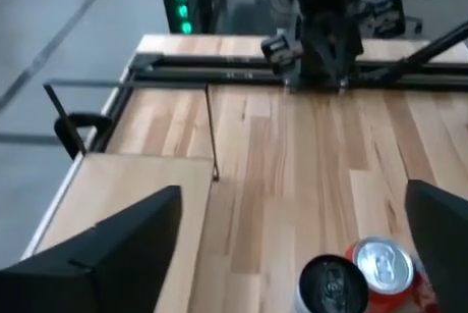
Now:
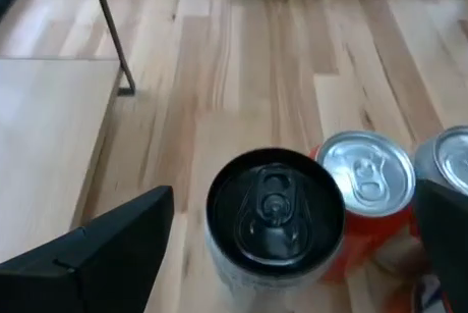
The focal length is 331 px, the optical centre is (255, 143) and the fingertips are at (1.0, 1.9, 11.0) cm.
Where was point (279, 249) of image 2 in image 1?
[334, 311]
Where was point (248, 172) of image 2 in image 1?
[318, 266]
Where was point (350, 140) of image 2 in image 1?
[374, 242]
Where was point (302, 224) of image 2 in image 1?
[347, 298]
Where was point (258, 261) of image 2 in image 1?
out of view
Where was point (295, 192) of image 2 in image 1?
[344, 280]
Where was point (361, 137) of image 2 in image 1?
[381, 241]
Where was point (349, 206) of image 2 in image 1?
[372, 285]
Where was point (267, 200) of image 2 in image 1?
[329, 283]
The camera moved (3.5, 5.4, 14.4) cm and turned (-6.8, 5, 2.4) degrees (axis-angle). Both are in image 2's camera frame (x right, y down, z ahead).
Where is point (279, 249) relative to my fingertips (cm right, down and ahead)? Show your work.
In image 1: (334, 311)
Lens distortion: small, but the parallax is too slight for a reliable depth
Estimated depth ≈ 12.0 cm
Right of the camera = (x - centre x) × depth / focal length = (279 - 255) × 12.0 / 331 = 0.9 cm
Down from the camera = (y - centre y) × depth / focal length = (249 - 143) × 12.0 / 331 = 3.8 cm
Offset = (right, down, depth) - fingertips = (0.9, 3.8, 12.0) - (1.0, 1.9, 11.0) = (-0.1, 1.9, 1.0) cm
If I closed now, would that point be between the fingertips? no
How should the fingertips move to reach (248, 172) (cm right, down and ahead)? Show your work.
In image 1: (318, 266)
Lens distortion: small
With the camera's turn undone = (318, 266) rotated by (6.8, -5, -2.4) degrees = (291, 220)
Shift in y = 220 - 172 = 48 px
Pixels from centre = 220 - 143 = 77 px
Depth = (focal length × move down - pixels from centre × move ahead) / shift = (331 × 5.4 - 77 × 14.4) / 48 = (1787.4 - 1108.8) / 48 = 678.6 / 48 = 14.1 cm
Right of the camera = (x - centre x) × depth / focal length = (248 - 255) × 14.1 / 331 = -0.3 cm
Down from the camera = (y - centre y) × depth / focal length = (172 - 143) × 14.1 / 331 = 1.2 cm
Offset = (right, down, depth) - fingertips = (-0.3, 1.2, 14.1) - (1.0, 1.9, 11.0) = (-1.3, -0.7, 3.1) cm
If I closed now, would that point be between the fingertips? no
